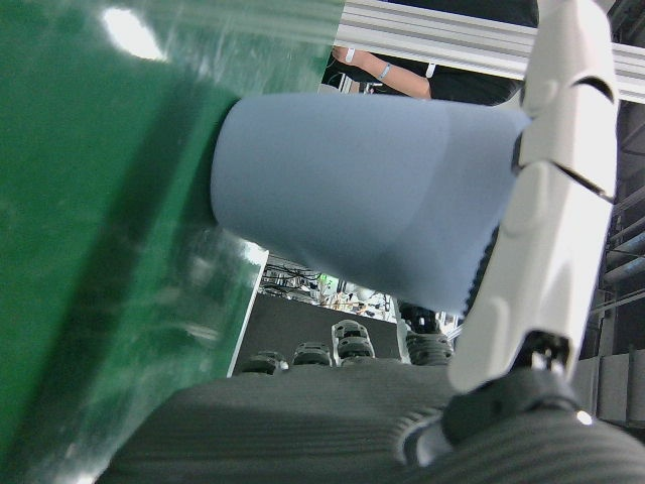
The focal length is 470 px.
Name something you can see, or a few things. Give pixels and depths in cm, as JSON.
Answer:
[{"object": "cup", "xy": [364, 202], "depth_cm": 11.8}]

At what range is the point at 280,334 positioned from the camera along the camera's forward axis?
2.188 ft

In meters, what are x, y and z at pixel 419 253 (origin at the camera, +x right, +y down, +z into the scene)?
(0.024, 0.002, 0.118)

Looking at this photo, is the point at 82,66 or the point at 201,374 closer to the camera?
the point at 82,66

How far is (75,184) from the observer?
0.07 metres

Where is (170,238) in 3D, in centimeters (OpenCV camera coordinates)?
(-3.9, -0.2, 11.8)

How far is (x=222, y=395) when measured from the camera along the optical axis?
91mm

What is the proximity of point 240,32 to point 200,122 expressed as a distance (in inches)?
1.17

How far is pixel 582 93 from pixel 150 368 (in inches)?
4.72

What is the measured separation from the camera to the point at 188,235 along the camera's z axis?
0.13 metres

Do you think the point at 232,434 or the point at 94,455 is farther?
the point at 94,455

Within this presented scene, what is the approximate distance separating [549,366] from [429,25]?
0.61m

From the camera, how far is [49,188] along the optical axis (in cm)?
6.6

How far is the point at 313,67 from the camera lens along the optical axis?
10.93 inches

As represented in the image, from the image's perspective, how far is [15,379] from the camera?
70mm

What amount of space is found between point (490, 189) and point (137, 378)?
100mm

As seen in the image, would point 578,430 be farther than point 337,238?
No

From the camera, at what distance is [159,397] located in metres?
0.14
